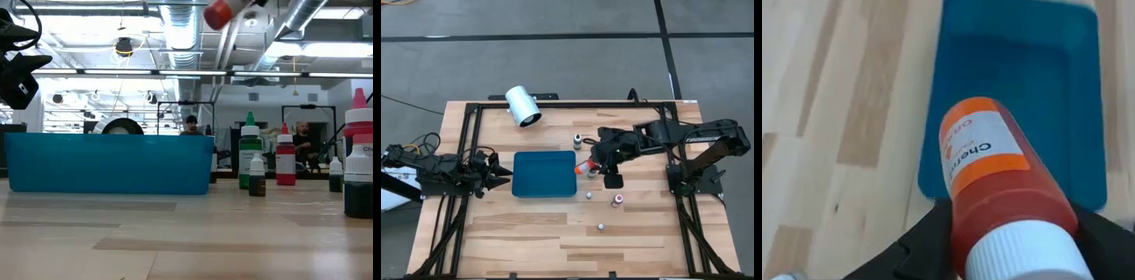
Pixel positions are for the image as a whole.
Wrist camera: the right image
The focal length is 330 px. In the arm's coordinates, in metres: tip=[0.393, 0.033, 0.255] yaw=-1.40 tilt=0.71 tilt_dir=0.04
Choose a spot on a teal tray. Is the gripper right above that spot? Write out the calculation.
Teal tray: at (1021, 80)
Spot straight below the gripper: (1008, 210)
Gap right in the picture ≈ 0.078 m
Gap up in the picture ≈ 0.218 m
Picture right, in the arm's axes = (cos(yaw), sin(yaw)) = (cos(-1.40), sin(-1.40)) = (0.170, -0.985)
Picture up, in the arm's axes = (-sin(yaw), cos(yaw)) = (0.985, 0.170)
Move = gap right × picture right + gap up × picture up = 0.078 × (0.170, -0.985) + 0.218 × (0.985, 0.170) = (0.228, -0.040) m
Goal = tip + move = (0.393, 0.033) + (0.228, -0.040) = (0.621, -0.007) m
Length of the move = √(0.228² + (-0.040)²) = 0.231 m
Lined up (within 0.02 m)? 0.231 ≥ 0.02, so no
